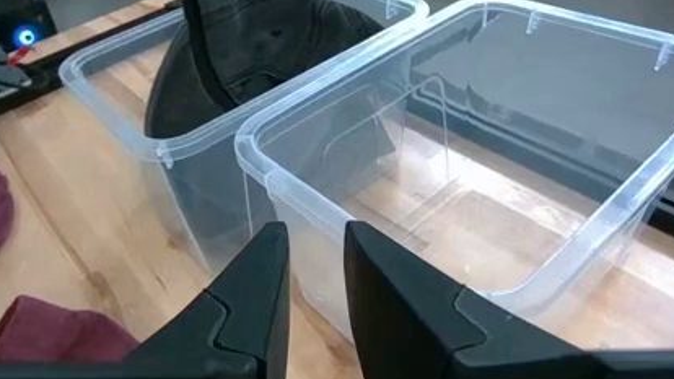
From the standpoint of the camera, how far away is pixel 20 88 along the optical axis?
63.7 cm

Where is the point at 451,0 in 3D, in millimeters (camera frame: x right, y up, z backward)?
(576, 959, -2717)

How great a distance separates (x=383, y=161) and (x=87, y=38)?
1.787 ft

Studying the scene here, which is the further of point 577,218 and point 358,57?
point 577,218

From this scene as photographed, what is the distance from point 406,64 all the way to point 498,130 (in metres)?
0.135

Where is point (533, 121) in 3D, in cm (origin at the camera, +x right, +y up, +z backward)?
(15.8, 5.6, -44.9)

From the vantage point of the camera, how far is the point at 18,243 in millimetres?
458

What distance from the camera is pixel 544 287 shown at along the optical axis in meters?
0.219

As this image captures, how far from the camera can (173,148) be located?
310mm

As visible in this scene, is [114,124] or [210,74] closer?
[114,124]

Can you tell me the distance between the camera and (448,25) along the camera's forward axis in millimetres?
401

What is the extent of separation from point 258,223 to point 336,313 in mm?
92

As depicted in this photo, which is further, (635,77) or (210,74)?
(210,74)

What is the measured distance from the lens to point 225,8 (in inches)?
17.53

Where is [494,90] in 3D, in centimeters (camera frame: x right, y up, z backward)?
(12.9, 8.3, -45.3)

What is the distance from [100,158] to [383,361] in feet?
1.746

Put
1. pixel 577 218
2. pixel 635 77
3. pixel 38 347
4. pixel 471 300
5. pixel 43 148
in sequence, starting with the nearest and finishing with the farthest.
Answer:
pixel 471 300, pixel 38 347, pixel 635 77, pixel 577 218, pixel 43 148

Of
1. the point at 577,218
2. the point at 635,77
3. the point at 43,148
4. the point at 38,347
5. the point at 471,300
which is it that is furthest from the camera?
the point at 43,148

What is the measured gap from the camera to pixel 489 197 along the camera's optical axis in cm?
46.5

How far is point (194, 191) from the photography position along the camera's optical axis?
0.350 m

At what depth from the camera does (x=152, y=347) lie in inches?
2.33

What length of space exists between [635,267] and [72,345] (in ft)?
1.287

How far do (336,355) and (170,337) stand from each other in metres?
0.319
